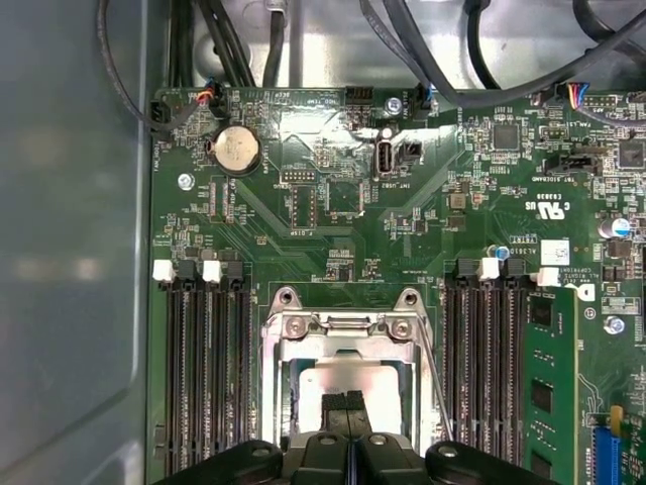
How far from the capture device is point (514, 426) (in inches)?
6.87

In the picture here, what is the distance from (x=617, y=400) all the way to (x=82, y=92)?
251mm

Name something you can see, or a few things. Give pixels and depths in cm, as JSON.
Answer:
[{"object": "green circuit board", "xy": [333, 202], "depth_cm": 18.2}, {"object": "thin silver windowed frame plate", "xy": [343, 349], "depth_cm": 17.4}]

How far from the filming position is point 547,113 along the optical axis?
0.183m

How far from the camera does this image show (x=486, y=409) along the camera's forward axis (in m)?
0.176

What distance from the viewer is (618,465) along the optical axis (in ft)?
0.551

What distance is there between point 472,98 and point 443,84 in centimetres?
2.4

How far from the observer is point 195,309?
0.177 m

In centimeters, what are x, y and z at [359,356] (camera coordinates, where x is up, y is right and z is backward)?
(-4.7, 1.7, -17.3)

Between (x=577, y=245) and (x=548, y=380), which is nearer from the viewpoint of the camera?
(x=548, y=380)

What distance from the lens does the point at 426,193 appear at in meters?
0.182

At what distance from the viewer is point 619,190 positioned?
18.2 centimetres

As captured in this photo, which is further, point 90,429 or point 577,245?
point 577,245

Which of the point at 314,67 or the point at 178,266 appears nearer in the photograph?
the point at 178,266

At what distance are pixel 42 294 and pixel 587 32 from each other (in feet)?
0.768

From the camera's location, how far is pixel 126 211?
166 mm

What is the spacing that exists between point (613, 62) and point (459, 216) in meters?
0.113

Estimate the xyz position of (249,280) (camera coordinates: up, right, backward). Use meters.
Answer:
(-0.015, -0.032, -0.181)
